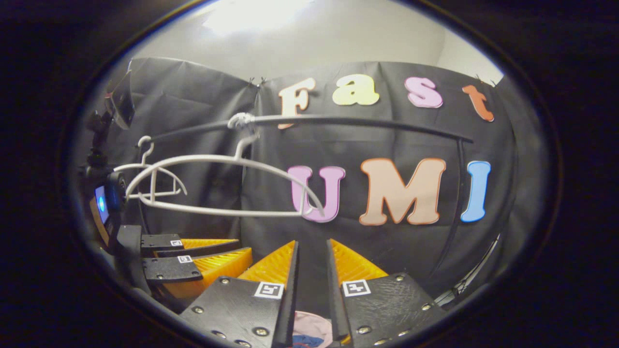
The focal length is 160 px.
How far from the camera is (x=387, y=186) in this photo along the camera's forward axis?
555 mm

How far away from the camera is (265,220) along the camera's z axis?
2.711 feet

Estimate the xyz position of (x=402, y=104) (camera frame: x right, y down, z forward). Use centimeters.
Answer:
(42.3, -38.6, 54.1)

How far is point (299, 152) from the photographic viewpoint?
0.77m

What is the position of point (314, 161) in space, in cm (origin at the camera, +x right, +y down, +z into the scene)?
(1.8, -8.8, 72.8)

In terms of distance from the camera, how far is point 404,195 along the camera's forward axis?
1.727 ft

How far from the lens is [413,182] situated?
1.659ft

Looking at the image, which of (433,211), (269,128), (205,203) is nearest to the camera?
(433,211)

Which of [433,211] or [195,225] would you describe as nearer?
[433,211]

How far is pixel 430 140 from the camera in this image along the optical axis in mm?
477

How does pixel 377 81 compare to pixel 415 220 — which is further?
pixel 377 81

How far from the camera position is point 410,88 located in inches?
20.30

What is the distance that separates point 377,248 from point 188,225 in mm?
957

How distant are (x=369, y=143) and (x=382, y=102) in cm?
24.8

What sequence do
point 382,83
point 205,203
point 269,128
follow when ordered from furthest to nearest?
point 269,128, point 205,203, point 382,83

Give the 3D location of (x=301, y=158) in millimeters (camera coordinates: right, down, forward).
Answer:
(-46, -109, 763)

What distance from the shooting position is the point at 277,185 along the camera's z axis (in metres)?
0.81

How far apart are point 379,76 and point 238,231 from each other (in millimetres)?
1324

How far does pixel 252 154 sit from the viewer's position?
0.93 m

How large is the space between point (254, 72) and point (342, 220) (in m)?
1.43

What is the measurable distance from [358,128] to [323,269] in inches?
30.99

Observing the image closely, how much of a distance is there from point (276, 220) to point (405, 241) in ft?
2.15

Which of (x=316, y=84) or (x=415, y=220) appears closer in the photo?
(x=415, y=220)
